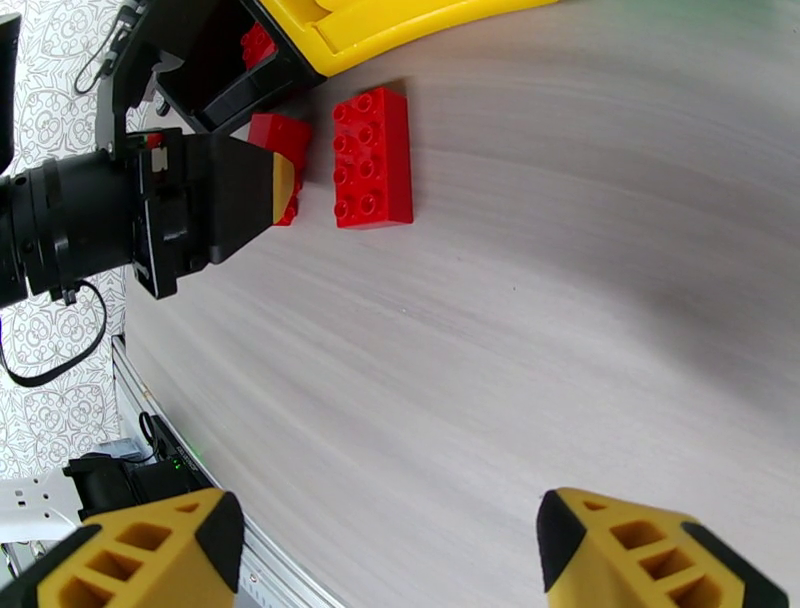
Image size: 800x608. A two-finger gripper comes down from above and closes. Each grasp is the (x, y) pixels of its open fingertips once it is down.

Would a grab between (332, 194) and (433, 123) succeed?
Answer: Yes

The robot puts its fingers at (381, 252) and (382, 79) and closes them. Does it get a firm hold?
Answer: No

